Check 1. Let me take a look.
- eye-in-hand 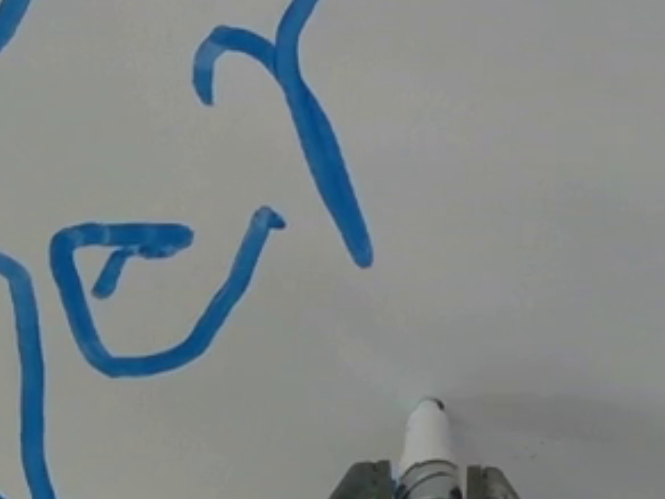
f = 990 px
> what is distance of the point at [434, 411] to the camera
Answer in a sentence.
From the viewpoint of this photo, the point at [434, 411] is 17.6 cm away.
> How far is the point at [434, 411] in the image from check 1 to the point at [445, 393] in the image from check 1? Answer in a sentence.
Measured point to point, the point at [434, 411] in the image from check 1 and the point at [445, 393] in the image from check 1 are 0.9 cm apart.
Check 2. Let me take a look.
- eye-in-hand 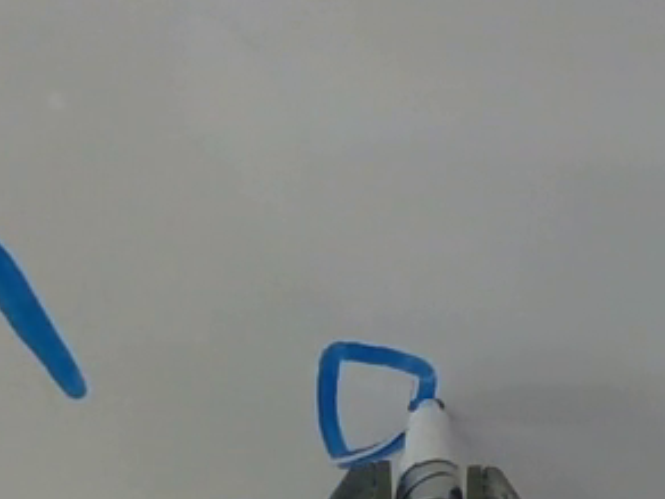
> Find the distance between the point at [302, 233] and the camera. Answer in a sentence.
The camera sees the point at [302, 233] at a depth of 17.0 cm.
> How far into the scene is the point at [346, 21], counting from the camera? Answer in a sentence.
Along the camera's viewing axis, the point at [346, 21] is 16.4 cm out.
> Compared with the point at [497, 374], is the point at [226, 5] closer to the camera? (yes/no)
yes
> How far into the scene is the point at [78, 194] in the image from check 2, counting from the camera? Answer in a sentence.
In camera coordinates, the point at [78, 194] in the image from check 2 has a depth of 16.1 cm.
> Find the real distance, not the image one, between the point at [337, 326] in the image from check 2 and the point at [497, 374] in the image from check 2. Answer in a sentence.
Taking depth into account, the point at [337, 326] in the image from check 2 and the point at [497, 374] in the image from check 2 are 3.3 cm apart.
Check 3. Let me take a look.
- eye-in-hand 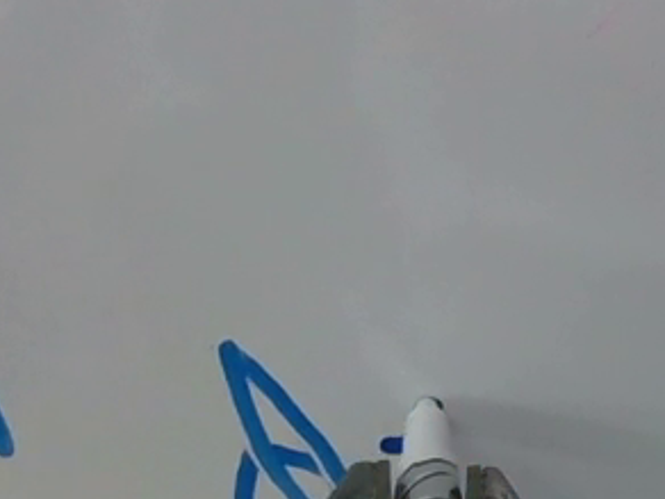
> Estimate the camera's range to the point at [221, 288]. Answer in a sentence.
From where the picture was taken, the point at [221, 288] is about 17.5 cm away.
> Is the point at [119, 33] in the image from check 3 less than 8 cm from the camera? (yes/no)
no
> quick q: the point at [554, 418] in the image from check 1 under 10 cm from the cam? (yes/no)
no
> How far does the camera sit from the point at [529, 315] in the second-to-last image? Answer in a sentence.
The point at [529, 315] in the second-to-last image sits 18.3 cm from the camera.
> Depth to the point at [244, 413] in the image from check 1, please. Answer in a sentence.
The camera sees the point at [244, 413] in the image from check 1 at a depth of 17.8 cm.
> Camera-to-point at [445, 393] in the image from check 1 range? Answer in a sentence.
As far as I can tell, the point at [445, 393] in the image from check 1 is 18.5 cm from the camera.
